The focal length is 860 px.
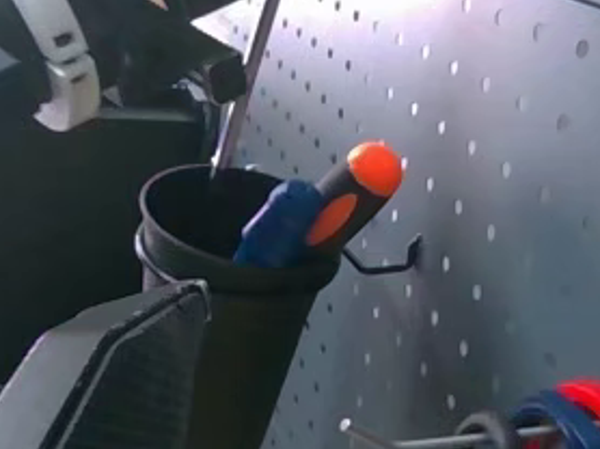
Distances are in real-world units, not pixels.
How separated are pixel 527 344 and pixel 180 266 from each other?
0.459 feet

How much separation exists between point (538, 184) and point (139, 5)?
0.152m

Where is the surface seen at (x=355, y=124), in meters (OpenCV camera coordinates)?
(0.031, -0.055, 0.465)

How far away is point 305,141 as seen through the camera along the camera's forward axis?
534mm

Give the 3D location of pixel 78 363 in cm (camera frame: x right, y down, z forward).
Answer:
(-2.0, 1.3, 8.1)

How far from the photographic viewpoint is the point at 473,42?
353 mm

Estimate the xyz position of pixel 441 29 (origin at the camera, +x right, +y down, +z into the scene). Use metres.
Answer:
(0.064, -0.088, 0.379)

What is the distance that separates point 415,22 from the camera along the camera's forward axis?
405 mm

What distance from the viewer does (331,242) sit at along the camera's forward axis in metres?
0.331

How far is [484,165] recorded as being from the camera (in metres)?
0.344

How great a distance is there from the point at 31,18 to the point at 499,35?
0.564 feet

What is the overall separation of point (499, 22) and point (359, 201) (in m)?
0.093

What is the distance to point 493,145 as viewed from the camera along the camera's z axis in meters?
0.339

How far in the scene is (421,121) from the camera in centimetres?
39.6

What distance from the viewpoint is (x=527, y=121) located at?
0.315 meters

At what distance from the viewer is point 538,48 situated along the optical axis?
1.012 ft
